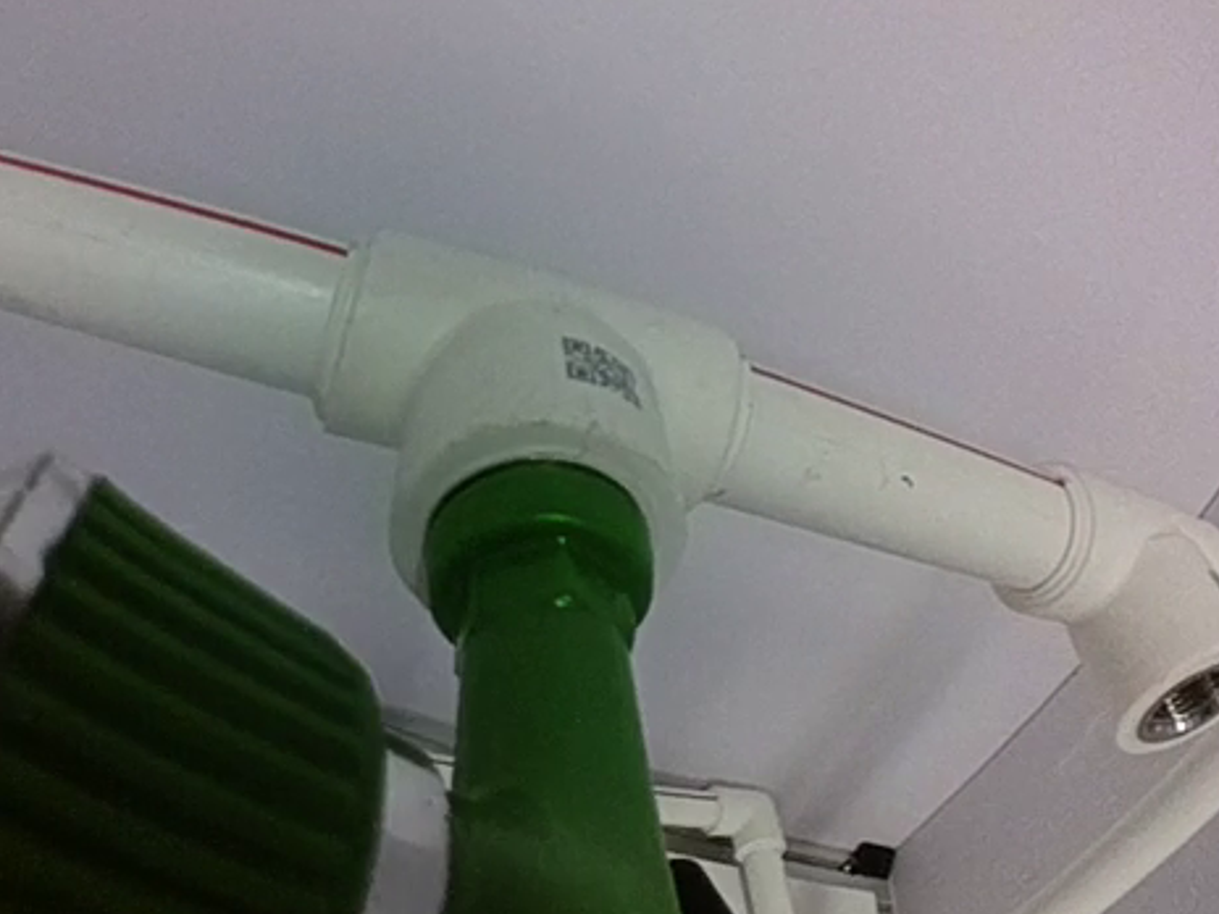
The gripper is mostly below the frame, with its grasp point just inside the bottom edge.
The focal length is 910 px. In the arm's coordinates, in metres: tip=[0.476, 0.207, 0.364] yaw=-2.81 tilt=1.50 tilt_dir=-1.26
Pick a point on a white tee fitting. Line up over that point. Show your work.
White tee fitting: pixel (1144, 597)
Going straight down, the gripper lands at: (538, 893)
Gap right in the picture ≈ 0.122 m
Gap up in the picture ≈ 0.059 m
Picture right, in the arm's axes = (cos(yaw), sin(yaw)) = (cos(-2.81), sin(-2.81)) = (-0.946, -0.326)
Picture up, in the arm's axes = (-sin(yaw), cos(yaw)) = (0.326, -0.946)
Move = gap right × picture right + gap up × picture up = 0.122 × (-0.946, -0.326) + 0.059 × (0.326, -0.946) = (-0.096, -0.096) m
Goal = tip + move = (0.476, 0.207) + (-0.096, -0.096) = (0.380, 0.111) m
Distance to move = √((-0.096)² + (-0.096)²) = 0.136 m
Lined up before moving (within 0.02 m)? 0.136 ≥ 0.02, so no
